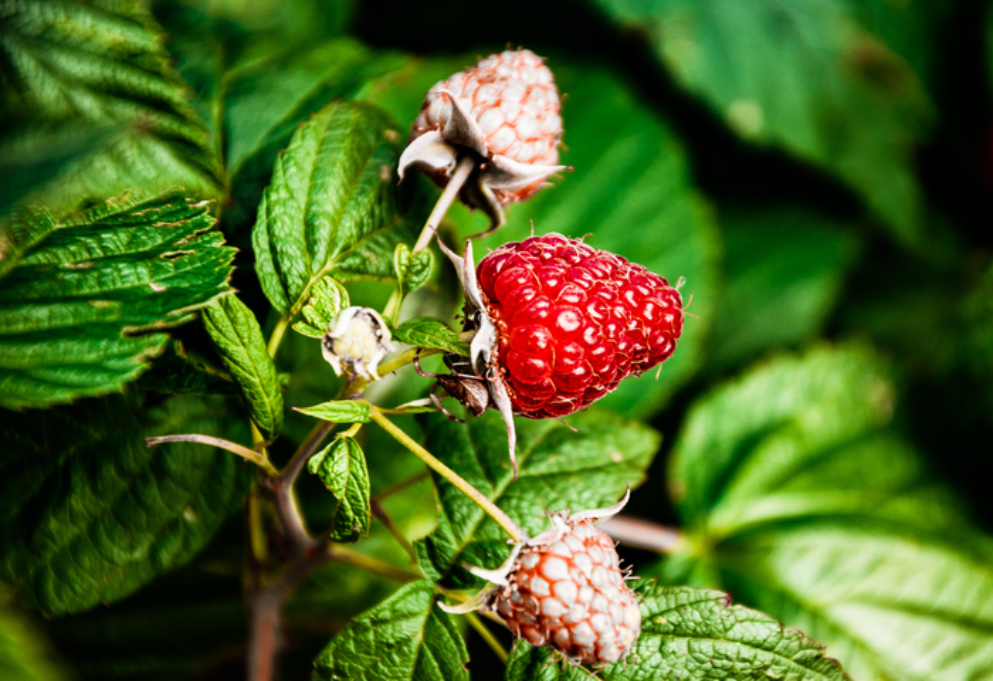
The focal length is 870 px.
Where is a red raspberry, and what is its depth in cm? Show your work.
Position in the image: (573, 321)
Edge pixels: (487, 311), (681, 332)
Apparent size = √((681 - 487)² + (332 - 311)²) = 195 px
Physical size ≈ 2.1 cm
Distance from the camera = focal length · physical size / apparent size = 870 · 2.1 / 195 = 9.4 cm
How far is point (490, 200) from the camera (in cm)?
10.4
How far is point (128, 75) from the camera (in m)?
0.11
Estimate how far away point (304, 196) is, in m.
0.10
